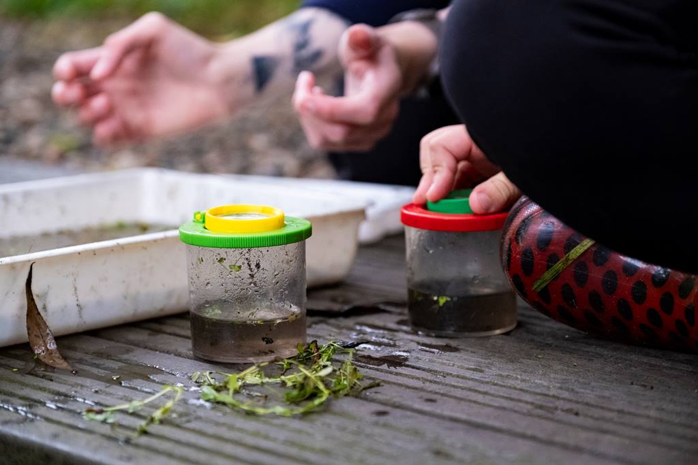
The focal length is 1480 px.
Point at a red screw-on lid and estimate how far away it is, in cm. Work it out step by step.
Pixel: (450, 220)
Edge pixels: (400, 216), (503, 223)
Span in pixels = √((503 - 400)² + (223 - 216)²) = 103 px
True span ≈ 6.1 cm
Distance from the camera = focal length × true span / span in pixels = 1480 × 6.1 / 103 = 87.7 cm
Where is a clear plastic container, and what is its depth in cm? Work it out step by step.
Pixel: (246, 284)
Edge pixels: (243, 205), (249, 361)
Span in pixels = √((249 - 243)² + (361 - 205)²) = 156 px
True span ≈ 8.7 cm
Distance from the camera = focal length × true span / span in pixels = 1480 × 8.7 / 156 = 82.5 cm
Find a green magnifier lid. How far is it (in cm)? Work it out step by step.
Pixel: (452, 203)
Edge pixels: (427, 208), (468, 199)
Span in pixels = √((468 - 427)² + (208 - 199)²) = 42 px
True span ≈ 2.5 cm
Distance from the camera = focal length × true span / span in pixels = 1480 × 2.5 / 42 = 88.1 cm
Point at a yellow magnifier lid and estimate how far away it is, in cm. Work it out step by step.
Pixel: (242, 219)
Edge pixels: (194, 219), (284, 218)
Span in pixels = √((284 - 194)² + (219 - 218)²) = 90 px
True span ≈ 5.0 cm
Distance from the camera = focal length × true span / span in pixels = 1480 × 5.0 / 90 = 82.2 cm
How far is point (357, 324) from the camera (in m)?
0.91
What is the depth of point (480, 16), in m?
0.75
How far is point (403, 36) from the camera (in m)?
1.15
